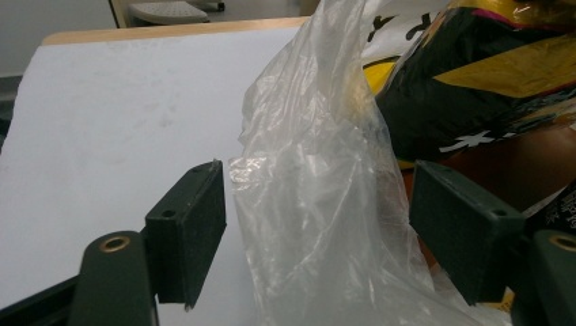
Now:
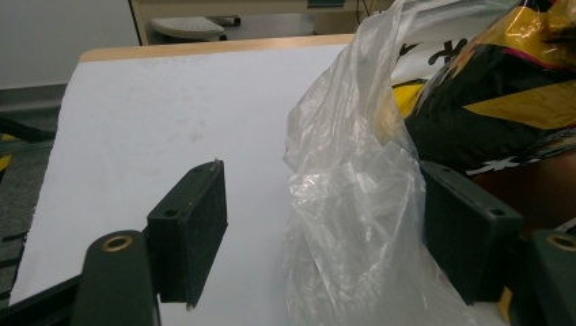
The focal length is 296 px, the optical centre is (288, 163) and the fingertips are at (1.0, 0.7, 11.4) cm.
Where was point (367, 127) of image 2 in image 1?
[325, 104]
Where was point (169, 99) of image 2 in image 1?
[137, 84]
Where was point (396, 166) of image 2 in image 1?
[347, 146]
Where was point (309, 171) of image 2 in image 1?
[255, 154]
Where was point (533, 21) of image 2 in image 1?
out of view
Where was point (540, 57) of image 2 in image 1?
[511, 17]
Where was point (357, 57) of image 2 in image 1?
[322, 28]
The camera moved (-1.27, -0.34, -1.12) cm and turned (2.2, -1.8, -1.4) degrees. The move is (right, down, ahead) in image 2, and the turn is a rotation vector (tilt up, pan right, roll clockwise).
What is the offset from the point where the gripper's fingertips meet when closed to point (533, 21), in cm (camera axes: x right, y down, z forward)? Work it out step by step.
Same point in image 1: out of view, so can't triangulate
Estimated depth ≈ 11.7 cm
Right of the camera = (x - centre x) * depth / focal length = (533 - 288) * 11.7 / 296 = 9.7 cm
Down from the camera = (y - centre y) * depth / focal length = (21 - 163) * 11.7 / 296 = -5.6 cm
Offset = (right, down, depth) - fingertips = (9.7, -5.6, 11.7) - (1.0, 0.7, 11.4) = (8.7, -6.3, 0.3) cm
If I closed now, would that point be between the fingertips? no
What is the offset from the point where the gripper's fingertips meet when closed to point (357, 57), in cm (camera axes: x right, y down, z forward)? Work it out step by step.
Same point in image 1: (322, 28)
Lens distortion: small
Corrected for the turn = (322, 28) rotated by (-2.2, 1.8, 1.4) degrees = (334, 42)
Parallax in x = 334 - 357 = -23 px
Pixels from centre = 334 - 288 = 46 px
Depth = (focal length * move right - pixels from centre * move ahead) / parallax = (296 * (-1.27) - 46 * (-1.12)) / (-23) = (-375.92 - (-51.52)) / (-23) = -324.4 / (-23) = 14.1 cm
Right of the camera = (x - centre x) * depth / focal length = (357 - 288) * 14.1 / 296 = 3.3 cm
Down from the camera = (y - centre y) * depth / focal length = (57 - 163) * 14.1 / 296 = -5.0 cm
Offset = (right, down, depth) - fingertips = (3.3, -5.0, 14.1) - (1.0, 0.7, 11.4) = (2.3, -5.7, 2.7) cm
If I closed now, would that point be between the fingertips? no
